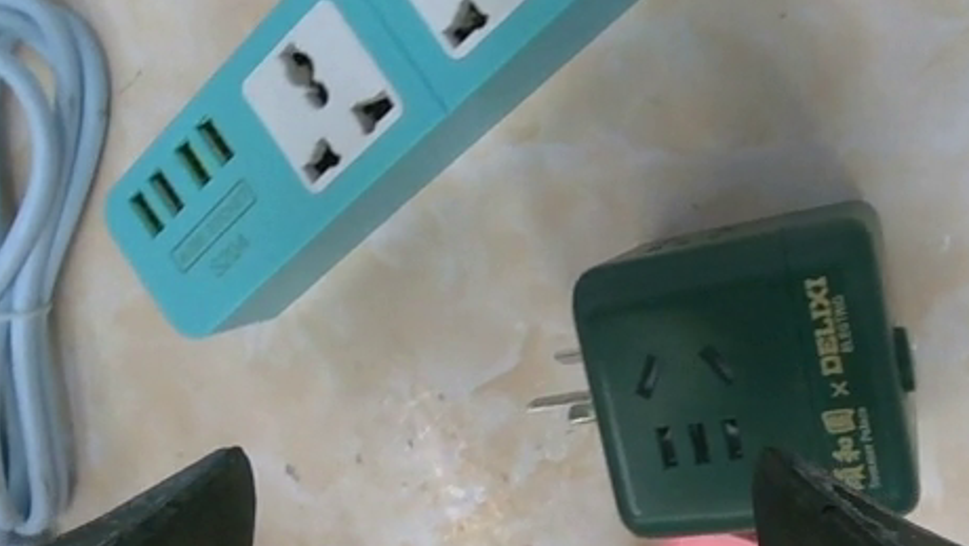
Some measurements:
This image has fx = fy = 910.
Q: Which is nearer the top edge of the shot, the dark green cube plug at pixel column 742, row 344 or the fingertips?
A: the dark green cube plug at pixel column 742, row 344
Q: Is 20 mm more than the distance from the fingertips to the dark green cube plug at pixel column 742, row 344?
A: no
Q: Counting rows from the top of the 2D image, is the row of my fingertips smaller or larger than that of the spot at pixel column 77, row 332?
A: larger
